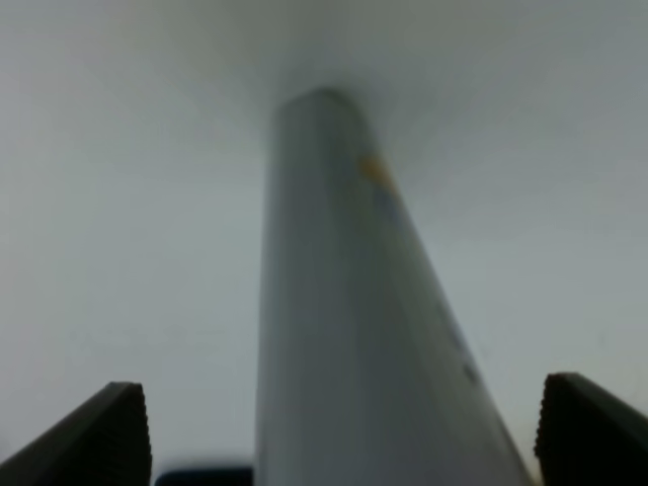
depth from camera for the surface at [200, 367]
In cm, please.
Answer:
20.6cm
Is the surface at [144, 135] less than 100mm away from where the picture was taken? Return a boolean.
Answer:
false
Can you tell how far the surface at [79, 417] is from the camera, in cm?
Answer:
10.2cm
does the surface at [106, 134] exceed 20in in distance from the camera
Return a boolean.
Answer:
false
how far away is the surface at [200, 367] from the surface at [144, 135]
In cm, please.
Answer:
8.1cm
